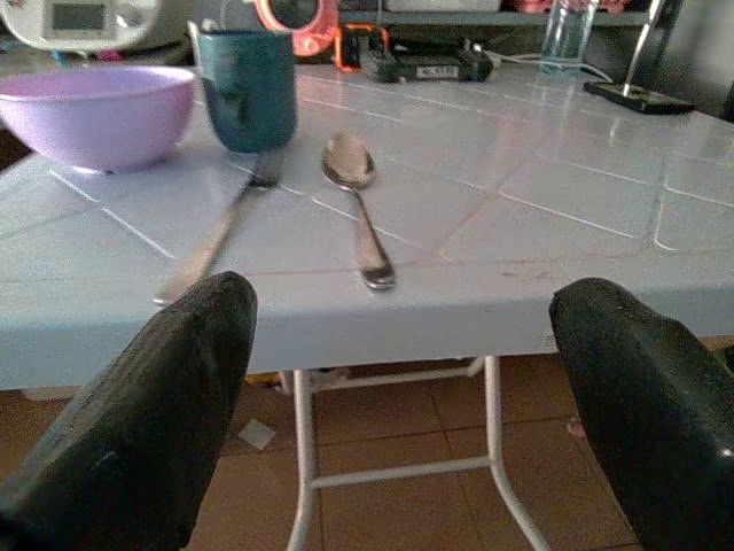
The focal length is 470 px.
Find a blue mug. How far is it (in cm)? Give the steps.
Location: (248, 79)
Opposite edges: (205, 92), (293, 89)
Apparent size = sqrt((293 - 205)^2 + (92 - 89)^2) = 88 px
Real size ≈ 6.8 cm
Depth = focal length * real size / apparent size = 470 * 6.8 / 88 = 36.3 cm
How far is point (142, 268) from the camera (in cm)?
24.1
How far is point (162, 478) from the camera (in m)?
0.062
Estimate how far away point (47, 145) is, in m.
0.320
